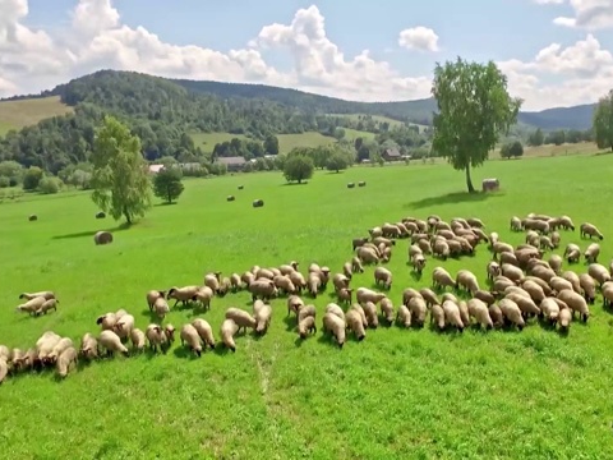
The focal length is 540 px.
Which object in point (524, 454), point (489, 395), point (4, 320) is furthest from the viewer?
point (4, 320)

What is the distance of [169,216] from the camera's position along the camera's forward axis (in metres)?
66.5

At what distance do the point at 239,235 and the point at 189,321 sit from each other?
63.0 ft

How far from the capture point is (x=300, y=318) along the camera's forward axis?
19853 millimetres

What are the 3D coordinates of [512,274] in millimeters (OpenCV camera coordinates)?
(8788, 1877, 22611)

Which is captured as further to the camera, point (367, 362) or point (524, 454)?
point (367, 362)

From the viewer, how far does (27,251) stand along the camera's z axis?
158 feet

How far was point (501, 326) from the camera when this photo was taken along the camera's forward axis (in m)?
18.4

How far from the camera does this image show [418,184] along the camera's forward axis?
71.9 m

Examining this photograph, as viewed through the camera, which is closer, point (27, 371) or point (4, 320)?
point (27, 371)

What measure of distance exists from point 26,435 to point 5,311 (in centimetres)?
1382

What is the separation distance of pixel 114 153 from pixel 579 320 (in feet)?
175

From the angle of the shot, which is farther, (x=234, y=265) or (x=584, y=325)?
(x=234, y=265)

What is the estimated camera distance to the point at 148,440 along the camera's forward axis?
13.9m

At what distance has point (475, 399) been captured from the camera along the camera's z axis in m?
14.3

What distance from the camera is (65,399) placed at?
1627cm

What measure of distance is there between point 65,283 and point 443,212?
2775 centimetres

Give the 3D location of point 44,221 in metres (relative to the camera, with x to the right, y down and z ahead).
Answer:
(-35.85, -1.13, 73.98)

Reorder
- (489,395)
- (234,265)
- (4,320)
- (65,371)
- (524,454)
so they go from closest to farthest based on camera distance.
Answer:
1. (524,454)
2. (489,395)
3. (65,371)
4. (4,320)
5. (234,265)

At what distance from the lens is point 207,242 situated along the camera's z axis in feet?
127

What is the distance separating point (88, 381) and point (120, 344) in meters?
1.92

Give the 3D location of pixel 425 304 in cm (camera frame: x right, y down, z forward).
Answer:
(454, 284, 2023)

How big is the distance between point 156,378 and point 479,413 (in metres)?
9.67
